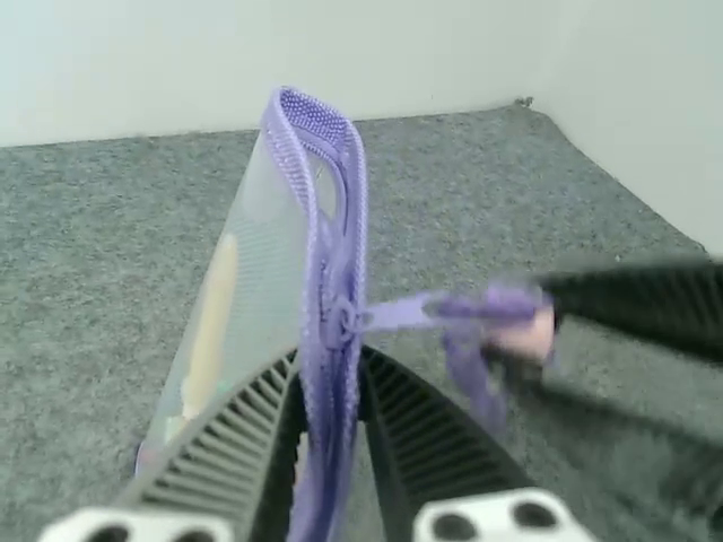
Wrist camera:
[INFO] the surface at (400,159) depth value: 55.5 cm
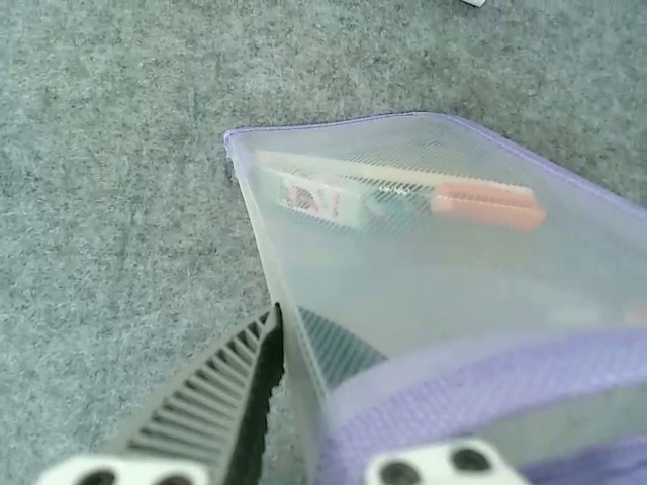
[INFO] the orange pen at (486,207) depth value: 21.1 cm
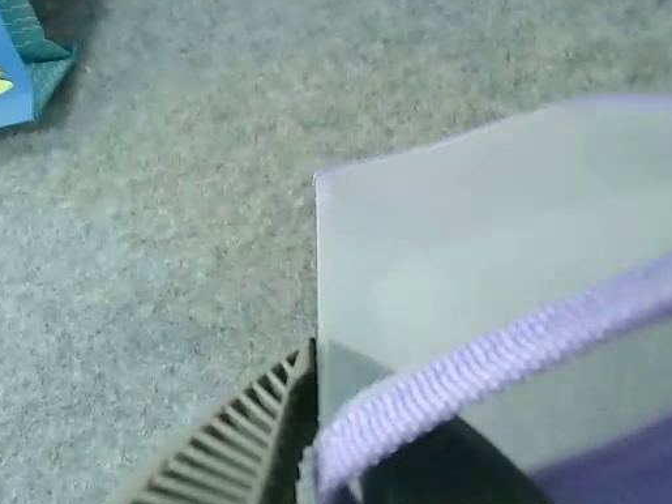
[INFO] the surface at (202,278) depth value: 31.6 cm
